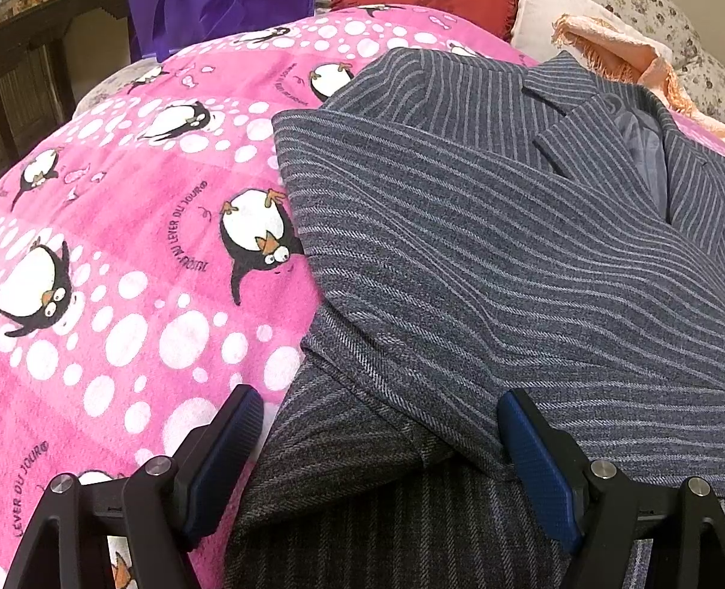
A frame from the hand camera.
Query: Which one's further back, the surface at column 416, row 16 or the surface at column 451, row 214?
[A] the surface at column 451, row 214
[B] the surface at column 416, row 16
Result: B
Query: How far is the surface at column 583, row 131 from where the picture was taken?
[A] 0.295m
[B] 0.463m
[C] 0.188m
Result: C
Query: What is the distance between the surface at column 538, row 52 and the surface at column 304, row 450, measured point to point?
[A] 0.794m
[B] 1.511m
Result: A
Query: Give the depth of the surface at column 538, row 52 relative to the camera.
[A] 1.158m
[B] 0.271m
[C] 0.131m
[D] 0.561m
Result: D
